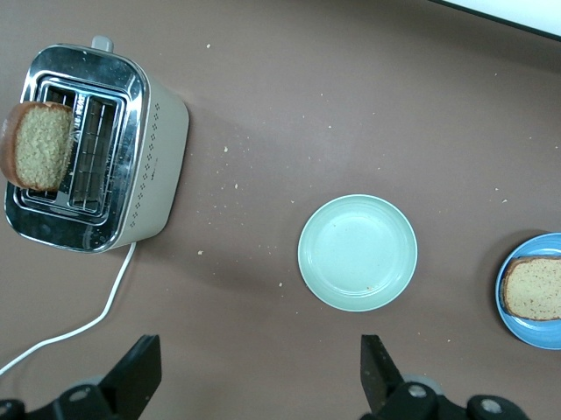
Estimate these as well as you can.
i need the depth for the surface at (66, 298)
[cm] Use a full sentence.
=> The distance between the camera and the surface at (66, 298) comes out to 60.9 cm.
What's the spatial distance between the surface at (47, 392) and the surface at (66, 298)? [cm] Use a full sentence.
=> The surface at (47, 392) and the surface at (66, 298) sit about 18.1 cm from each other.
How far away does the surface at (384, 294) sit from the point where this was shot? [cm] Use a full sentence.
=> The distance from the camera to the surface at (384, 294) is 58.1 cm.
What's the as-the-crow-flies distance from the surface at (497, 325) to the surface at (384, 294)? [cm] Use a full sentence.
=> A straight line from the surface at (497, 325) to the surface at (384, 294) would be 21.1 cm long.
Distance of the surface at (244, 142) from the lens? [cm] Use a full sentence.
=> The estimated depth of the surface at (244, 142) from the camera is 58.4 cm.
